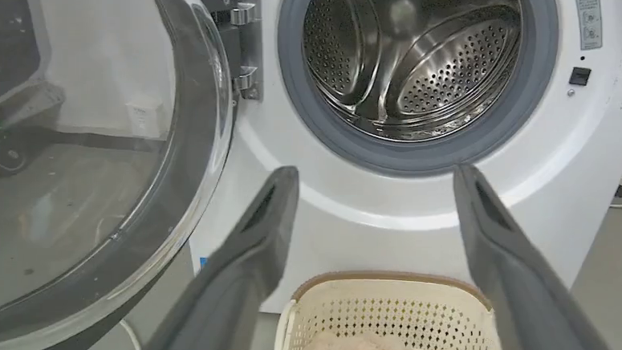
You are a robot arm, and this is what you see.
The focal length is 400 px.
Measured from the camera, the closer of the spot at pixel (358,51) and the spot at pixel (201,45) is the spot at pixel (201,45).
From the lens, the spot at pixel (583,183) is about forty-eight centimetres away.
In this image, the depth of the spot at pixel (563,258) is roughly fifty-five centimetres.
